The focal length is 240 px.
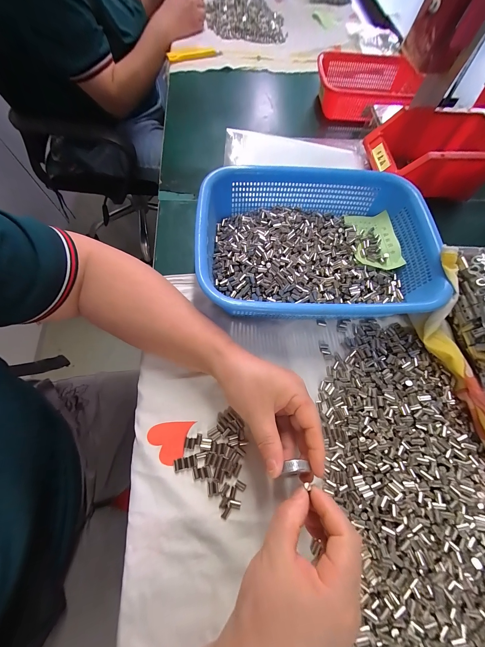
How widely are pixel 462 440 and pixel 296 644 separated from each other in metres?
0.23

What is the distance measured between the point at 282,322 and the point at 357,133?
1.505 feet

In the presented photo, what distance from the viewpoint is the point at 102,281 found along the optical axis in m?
0.25

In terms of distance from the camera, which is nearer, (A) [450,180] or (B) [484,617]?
(B) [484,617]

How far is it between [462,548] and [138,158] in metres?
0.97

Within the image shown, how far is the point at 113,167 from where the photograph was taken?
0.78 metres

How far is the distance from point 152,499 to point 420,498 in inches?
10.24

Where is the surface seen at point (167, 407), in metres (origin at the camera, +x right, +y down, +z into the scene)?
(-0.083, 0.094, 0.268)

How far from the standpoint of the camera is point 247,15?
59.8 centimetres

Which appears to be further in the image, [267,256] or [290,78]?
[290,78]

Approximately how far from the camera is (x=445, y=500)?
22.9 centimetres

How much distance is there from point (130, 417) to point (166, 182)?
394mm

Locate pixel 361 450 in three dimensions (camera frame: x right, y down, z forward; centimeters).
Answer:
(12.6, 13.5, 25.6)

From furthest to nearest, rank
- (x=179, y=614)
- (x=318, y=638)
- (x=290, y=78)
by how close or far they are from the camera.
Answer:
(x=290, y=78) → (x=179, y=614) → (x=318, y=638)

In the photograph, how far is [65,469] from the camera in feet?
0.98

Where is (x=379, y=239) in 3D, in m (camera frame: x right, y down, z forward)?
(0.195, -0.118, 0.341)

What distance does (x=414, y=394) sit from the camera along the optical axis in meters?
0.27

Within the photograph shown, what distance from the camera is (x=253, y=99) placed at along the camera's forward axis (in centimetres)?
58.0

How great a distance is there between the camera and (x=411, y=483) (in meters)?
0.24

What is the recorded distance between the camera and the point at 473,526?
22.6cm

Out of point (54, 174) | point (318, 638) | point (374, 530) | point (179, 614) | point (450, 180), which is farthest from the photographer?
point (54, 174)

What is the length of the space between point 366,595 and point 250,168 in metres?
0.47

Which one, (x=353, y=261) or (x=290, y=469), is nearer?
(x=290, y=469)
